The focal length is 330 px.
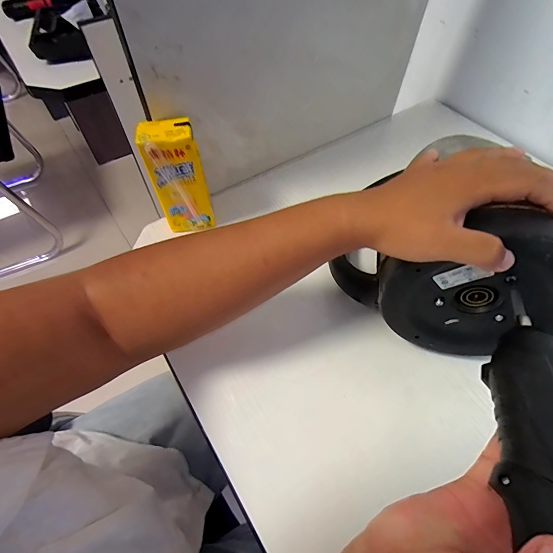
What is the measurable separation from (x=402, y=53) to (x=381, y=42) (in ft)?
0.22

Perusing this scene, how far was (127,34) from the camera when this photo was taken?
0.28 meters

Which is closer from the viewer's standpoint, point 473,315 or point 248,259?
point 248,259

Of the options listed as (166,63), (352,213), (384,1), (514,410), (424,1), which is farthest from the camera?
(424,1)

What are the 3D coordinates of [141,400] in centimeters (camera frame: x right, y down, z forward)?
(-19.4, 17.9, 48.2)

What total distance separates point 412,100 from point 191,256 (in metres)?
0.55

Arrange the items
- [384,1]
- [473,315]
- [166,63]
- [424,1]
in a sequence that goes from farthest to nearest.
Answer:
1. [424,1]
2. [384,1]
3. [166,63]
4. [473,315]

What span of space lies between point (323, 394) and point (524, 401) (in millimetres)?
175

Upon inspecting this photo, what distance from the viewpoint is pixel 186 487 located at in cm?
42.5

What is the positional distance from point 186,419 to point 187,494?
3.50 inches

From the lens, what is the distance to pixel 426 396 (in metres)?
0.32

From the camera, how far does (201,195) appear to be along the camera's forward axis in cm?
39.6

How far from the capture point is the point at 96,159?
161.8 cm

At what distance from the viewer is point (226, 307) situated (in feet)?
0.83

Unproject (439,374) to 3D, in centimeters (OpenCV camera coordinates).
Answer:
(15.8, 9.5, 32.4)

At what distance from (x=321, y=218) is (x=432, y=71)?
502 mm

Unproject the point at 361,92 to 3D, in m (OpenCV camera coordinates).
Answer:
(0.122, -0.264, 0.480)

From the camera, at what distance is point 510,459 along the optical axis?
0.17 meters

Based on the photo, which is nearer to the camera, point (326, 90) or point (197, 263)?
point (197, 263)

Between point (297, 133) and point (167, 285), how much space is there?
342mm

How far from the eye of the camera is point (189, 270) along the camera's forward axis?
241mm

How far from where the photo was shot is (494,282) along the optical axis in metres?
0.26

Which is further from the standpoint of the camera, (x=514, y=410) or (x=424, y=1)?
(x=424, y=1)
